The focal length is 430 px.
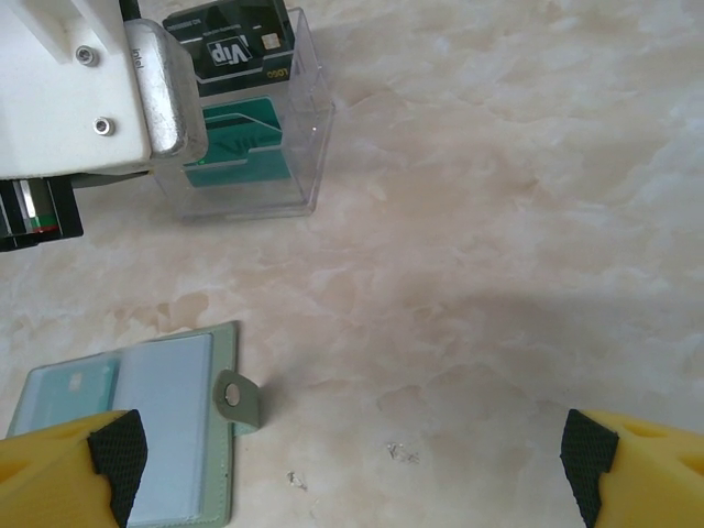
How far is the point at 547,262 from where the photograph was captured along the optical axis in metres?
0.213

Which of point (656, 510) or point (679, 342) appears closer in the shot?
point (656, 510)

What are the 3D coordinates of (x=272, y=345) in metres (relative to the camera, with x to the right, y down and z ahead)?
(-0.045, 0.043, 0.242)

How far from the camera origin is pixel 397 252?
0.243 meters

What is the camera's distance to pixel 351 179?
0.278 meters

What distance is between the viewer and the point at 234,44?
0.288m

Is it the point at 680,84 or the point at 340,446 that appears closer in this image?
the point at 340,446

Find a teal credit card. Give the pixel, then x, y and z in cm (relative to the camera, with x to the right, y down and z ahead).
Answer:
(66, 387), at (-17.6, 7.3, 26.3)

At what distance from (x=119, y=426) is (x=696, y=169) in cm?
26.1

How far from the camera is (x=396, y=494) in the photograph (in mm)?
188

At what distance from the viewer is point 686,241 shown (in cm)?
19.7

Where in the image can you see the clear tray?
[308,121]

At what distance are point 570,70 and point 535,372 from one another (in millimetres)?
188

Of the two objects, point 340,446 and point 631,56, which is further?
point 631,56

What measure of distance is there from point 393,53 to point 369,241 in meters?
0.161

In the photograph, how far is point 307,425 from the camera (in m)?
0.215

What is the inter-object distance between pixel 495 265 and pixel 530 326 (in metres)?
0.036

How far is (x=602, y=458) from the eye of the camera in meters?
0.080

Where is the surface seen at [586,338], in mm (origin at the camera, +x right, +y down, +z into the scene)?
(105, 31, 192)
